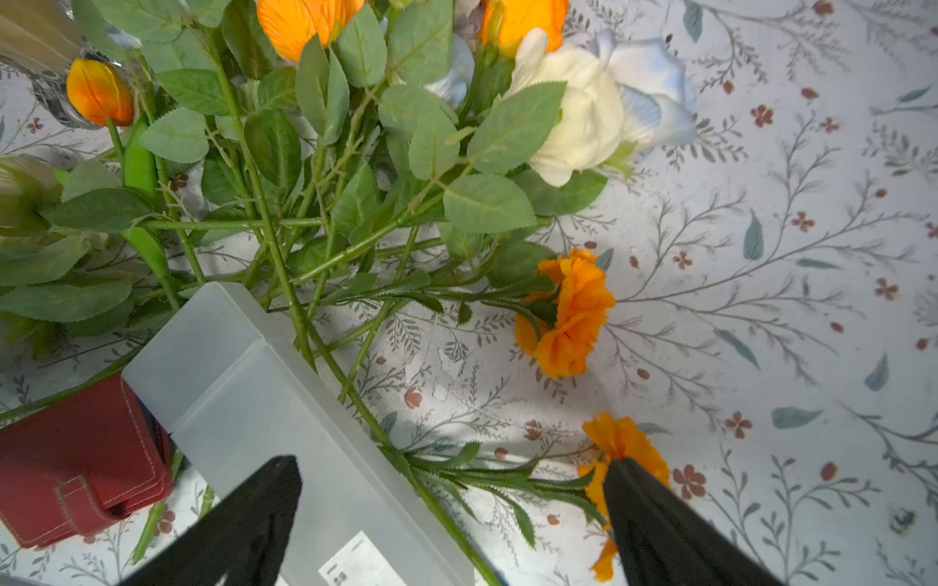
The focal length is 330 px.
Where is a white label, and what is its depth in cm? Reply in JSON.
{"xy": [356, 566], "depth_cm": 16.5}
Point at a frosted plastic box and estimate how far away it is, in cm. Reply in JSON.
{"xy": [242, 404], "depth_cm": 16.9}
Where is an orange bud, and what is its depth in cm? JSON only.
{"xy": [99, 96], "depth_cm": 23.6}
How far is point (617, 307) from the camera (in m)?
0.225
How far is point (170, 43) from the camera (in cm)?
22.1
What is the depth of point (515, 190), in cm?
17.4
